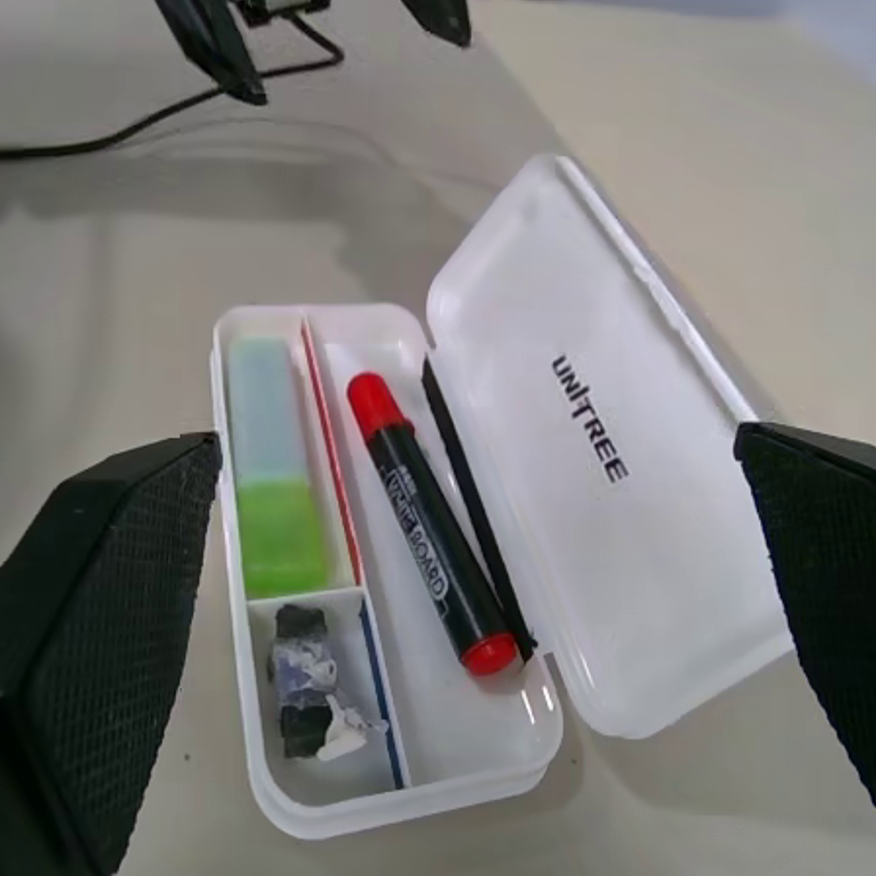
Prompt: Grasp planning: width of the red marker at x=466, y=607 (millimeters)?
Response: 17mm

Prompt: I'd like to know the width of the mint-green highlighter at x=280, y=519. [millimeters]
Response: 25mm

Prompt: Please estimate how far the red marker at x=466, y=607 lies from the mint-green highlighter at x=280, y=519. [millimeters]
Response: 66mm

